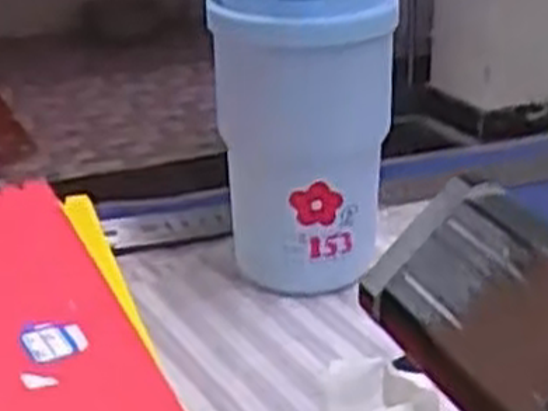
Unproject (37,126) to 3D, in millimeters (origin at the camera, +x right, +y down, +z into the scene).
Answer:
(-508, -168, 2382)

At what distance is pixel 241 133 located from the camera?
548 millimetres

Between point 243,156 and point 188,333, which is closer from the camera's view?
point 188,333

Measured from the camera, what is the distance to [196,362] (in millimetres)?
478

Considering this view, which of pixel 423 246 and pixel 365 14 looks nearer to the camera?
pixel 423 246

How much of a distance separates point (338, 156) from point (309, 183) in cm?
1.9

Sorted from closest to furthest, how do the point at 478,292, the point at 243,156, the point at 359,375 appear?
the point at 478,292 → the point at 359,375 → the point at 243,156

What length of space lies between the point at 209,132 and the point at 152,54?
16.96 inches

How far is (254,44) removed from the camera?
0.485m

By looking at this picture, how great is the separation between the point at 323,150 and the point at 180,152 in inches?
79.54

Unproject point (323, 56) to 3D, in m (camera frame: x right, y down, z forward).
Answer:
(0.021, -0.065, 0.488)

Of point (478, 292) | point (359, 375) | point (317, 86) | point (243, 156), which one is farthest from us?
point (243, 156)

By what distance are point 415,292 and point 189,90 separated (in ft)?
8.540

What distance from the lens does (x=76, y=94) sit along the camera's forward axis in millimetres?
2591

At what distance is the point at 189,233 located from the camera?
599 mm

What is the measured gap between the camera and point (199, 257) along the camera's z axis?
1.930 feet

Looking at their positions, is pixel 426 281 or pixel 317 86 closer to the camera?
pixel 426 281

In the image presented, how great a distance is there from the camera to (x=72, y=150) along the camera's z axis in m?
2.468

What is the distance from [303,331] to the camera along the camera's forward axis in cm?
50.7

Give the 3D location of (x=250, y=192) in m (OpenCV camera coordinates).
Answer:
(-0.012, -0.006, 0.564)

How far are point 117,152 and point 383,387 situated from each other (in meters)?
2.113

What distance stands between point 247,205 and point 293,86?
100 mm

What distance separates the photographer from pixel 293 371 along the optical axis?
1.587ft
